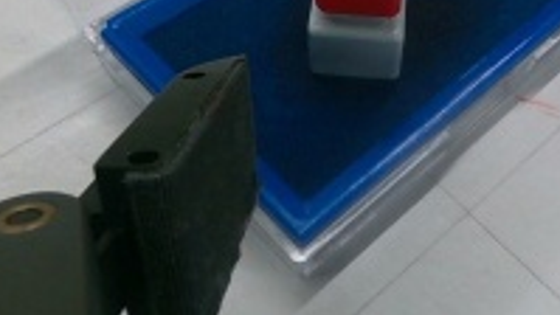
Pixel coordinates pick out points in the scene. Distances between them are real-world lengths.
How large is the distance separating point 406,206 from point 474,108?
0.103 feet

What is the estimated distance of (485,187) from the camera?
0.155 m

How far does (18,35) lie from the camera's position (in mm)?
192

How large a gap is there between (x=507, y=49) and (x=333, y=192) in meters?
0.064

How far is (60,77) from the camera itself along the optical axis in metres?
0.182

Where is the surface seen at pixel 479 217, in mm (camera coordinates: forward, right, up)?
(150, 51, -16)

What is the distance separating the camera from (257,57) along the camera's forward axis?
16.4 cm

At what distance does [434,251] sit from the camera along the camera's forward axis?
5.78 inches

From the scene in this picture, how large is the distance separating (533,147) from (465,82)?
2.8cm

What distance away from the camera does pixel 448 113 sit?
149mm

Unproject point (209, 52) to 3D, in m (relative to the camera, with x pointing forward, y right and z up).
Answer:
(0.165, -0.017, 0.028)

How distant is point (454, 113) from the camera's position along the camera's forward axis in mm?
150

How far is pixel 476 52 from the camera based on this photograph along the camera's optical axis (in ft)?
0.520

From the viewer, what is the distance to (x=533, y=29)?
16.0cm

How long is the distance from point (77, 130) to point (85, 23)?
0.038 metres

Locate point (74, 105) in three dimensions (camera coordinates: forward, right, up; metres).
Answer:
(0.177, -0.054, 0.014)

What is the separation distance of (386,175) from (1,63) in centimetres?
11.5

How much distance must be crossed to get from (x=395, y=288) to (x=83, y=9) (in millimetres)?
125
